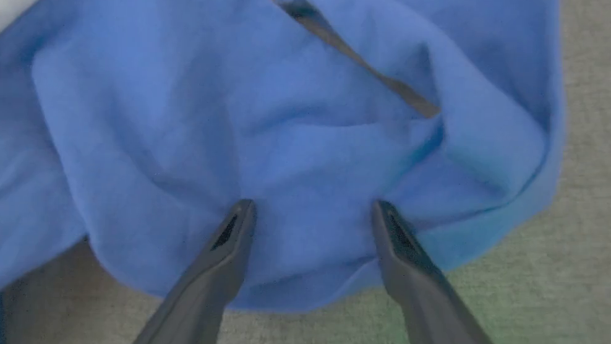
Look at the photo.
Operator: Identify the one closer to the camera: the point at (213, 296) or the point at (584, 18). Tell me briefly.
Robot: Going with the point at (213, 296).
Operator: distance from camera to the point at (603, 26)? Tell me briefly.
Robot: The camera is 3.8 in from the point at (603, 26).
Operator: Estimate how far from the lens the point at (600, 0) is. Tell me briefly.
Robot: Around 3.9 in.
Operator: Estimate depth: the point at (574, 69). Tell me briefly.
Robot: 3.9 in, roughly.
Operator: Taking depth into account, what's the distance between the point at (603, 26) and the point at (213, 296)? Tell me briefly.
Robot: They're about 5.9 in apart.
